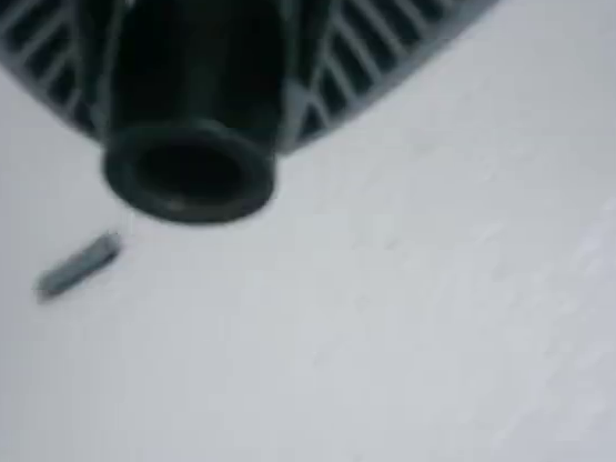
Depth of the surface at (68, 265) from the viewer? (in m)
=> Roughly 0.257m from the viewpoint.
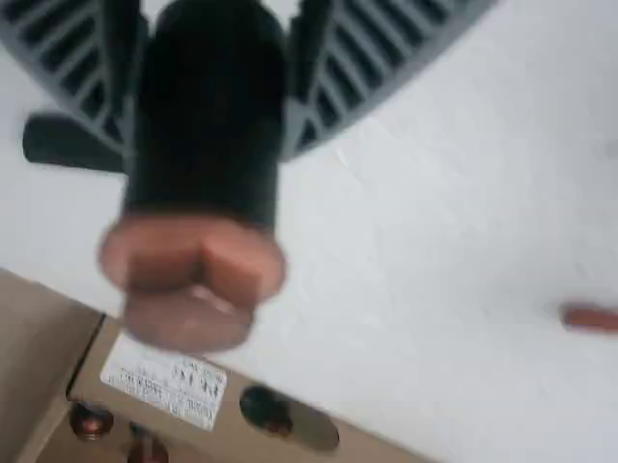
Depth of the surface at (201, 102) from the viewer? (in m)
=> Roughly 0.074m from the viewpoint.
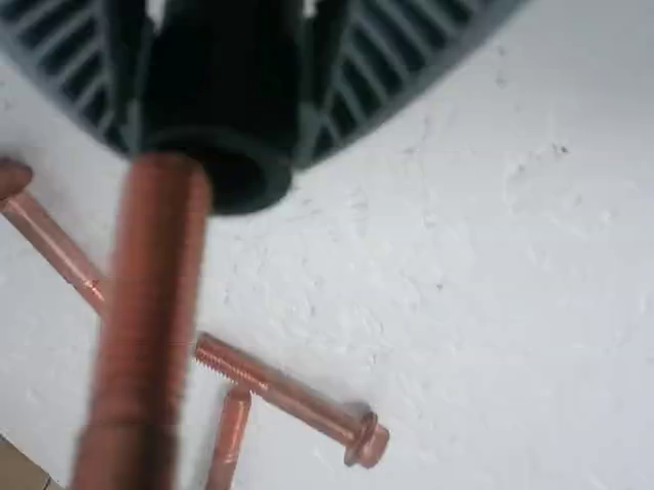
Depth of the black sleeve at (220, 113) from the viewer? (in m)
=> Roughly 0.085m from the viewpoint.
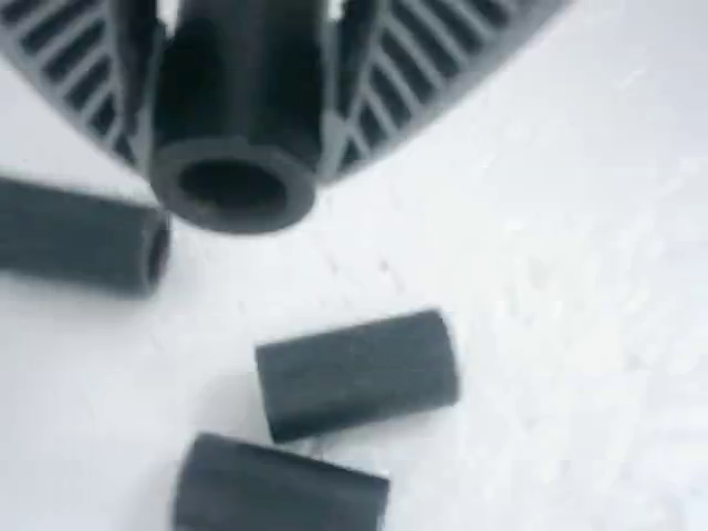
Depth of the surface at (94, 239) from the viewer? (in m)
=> Roughly 0.178m from the viewpoint.
